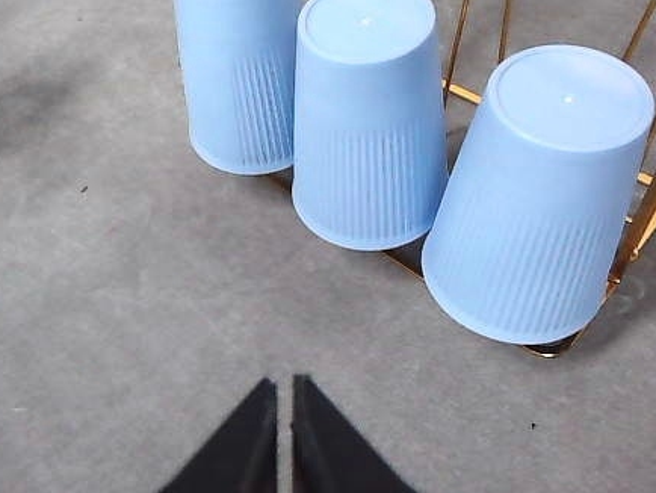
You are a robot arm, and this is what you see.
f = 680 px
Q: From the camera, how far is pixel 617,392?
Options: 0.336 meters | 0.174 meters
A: 0.336 meters
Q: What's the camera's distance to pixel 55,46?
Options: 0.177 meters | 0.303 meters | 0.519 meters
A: 0.519 meters
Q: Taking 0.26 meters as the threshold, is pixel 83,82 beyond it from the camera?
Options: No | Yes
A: Yes
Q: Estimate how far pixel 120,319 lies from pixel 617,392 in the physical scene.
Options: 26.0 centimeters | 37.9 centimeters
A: 26.0 centimeters
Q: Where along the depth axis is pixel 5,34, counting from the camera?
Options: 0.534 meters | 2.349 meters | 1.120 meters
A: 0.534 meters
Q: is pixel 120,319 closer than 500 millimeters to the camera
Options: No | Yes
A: Yes
